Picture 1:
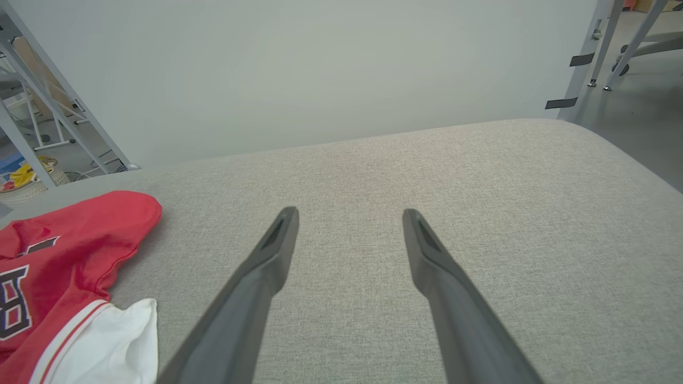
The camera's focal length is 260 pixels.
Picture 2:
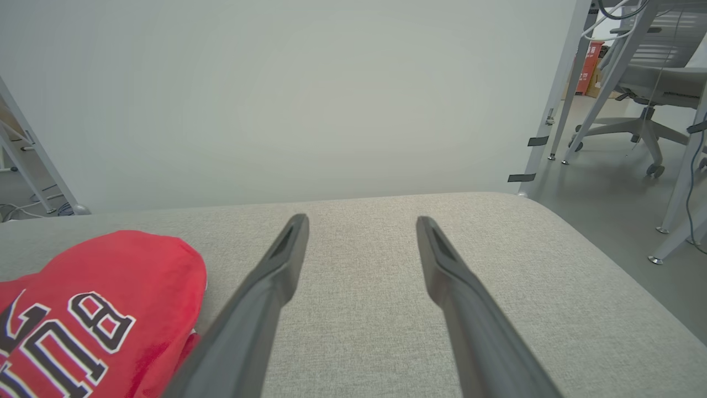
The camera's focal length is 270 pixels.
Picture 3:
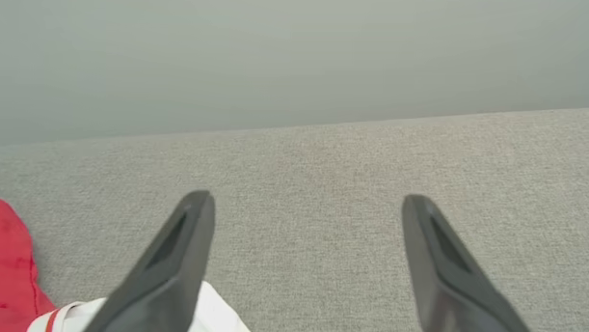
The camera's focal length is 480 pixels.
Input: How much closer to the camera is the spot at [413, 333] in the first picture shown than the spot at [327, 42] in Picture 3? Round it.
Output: 0.44 m
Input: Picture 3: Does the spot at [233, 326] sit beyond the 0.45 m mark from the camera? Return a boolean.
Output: false
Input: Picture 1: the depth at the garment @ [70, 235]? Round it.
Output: about 0.27 m
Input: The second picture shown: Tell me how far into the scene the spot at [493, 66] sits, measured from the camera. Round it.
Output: about 0.54 m
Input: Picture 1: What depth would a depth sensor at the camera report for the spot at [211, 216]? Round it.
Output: about 0.33 m
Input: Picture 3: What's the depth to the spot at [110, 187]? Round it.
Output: about 0.41 m
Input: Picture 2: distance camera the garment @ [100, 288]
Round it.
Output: about 0.21 m
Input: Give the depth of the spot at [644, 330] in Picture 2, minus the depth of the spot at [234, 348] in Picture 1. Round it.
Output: 0.18 m
